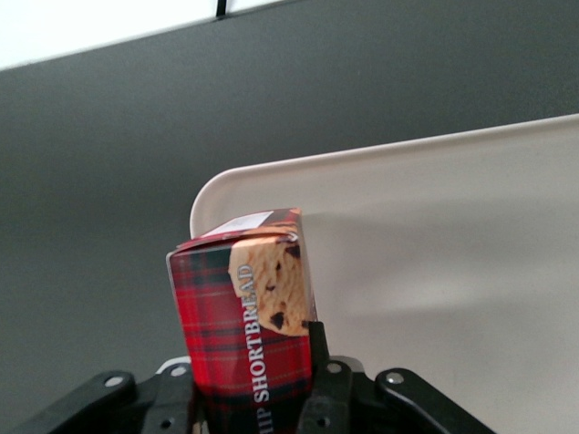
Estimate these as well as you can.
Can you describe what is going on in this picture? A black gripper is holding a small red tartan package of shortbread with a picture of a chocolate chip biscuit on it. Behind it, a pale tray rests on a plain dark grey surface. A bright white area shows in the top left corner.
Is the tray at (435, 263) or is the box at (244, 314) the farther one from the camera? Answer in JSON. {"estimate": "tray"}
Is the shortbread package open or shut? It looks shut
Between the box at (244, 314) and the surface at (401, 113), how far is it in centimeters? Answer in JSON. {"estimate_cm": 17.8}
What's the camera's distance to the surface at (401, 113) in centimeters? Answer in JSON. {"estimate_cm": 22.3}
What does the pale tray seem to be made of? Plastic, by the look of it
